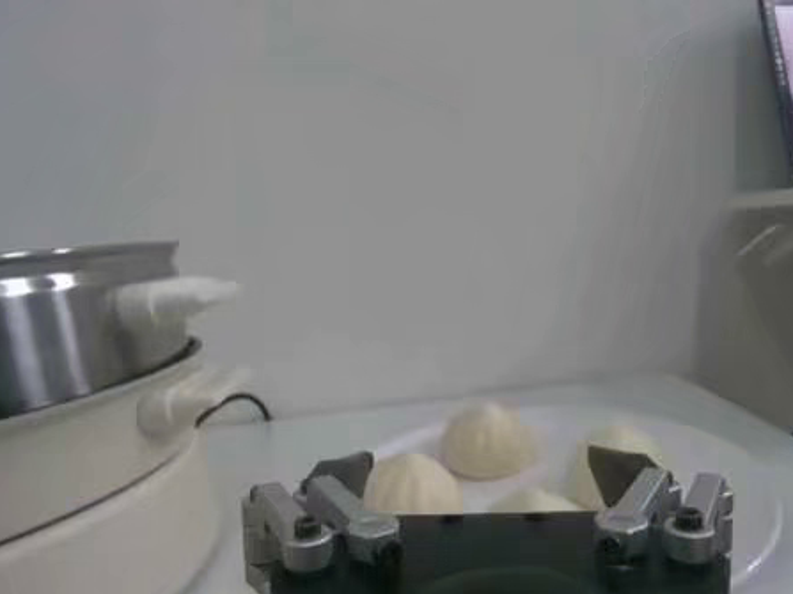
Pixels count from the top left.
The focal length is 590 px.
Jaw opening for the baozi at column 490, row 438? 86 mm.
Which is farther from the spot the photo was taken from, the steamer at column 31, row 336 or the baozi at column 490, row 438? The baozi.
